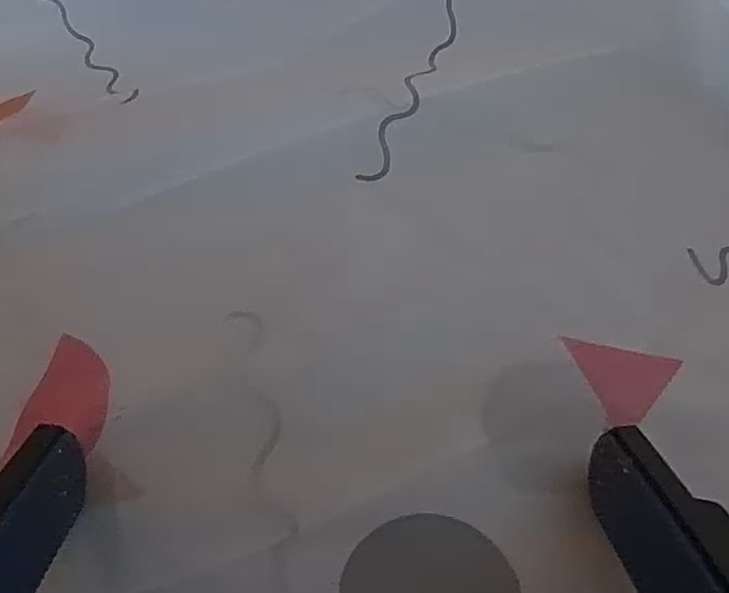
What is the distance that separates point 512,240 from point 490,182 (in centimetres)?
1.9

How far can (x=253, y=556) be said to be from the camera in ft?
0.35

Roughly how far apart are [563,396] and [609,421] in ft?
0.04

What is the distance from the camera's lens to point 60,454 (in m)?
0.10

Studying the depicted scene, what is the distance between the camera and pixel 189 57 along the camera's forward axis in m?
0.19

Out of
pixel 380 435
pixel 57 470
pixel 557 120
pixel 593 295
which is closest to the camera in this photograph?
pixel 57 470

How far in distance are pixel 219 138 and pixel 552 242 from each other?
9.2cm

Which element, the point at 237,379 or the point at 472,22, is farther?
the point at 472,22

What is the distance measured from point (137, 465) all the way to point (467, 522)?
2.44 inches

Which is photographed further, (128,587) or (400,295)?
(400,295)

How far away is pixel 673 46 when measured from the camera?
7.58 inches

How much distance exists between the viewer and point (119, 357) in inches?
5.11

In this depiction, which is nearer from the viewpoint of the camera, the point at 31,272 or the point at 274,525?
the point at 274,525

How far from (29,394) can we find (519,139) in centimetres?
14.0

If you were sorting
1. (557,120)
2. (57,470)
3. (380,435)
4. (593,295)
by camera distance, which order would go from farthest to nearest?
1. (557,120)
2. (593,295)
3. (380,435)
4. (57,470)

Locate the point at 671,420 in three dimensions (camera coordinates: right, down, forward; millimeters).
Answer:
(64, 27, 124)

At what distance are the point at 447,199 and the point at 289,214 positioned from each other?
0.04m

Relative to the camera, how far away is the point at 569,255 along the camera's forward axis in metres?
0.15

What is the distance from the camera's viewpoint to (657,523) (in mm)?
88

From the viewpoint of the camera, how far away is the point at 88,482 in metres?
0.11

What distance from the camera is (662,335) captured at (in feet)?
0.45

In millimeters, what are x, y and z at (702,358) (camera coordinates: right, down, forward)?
(77, 15, 133)

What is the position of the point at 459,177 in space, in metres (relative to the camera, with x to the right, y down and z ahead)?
(0.025, -0.030, 0.164)
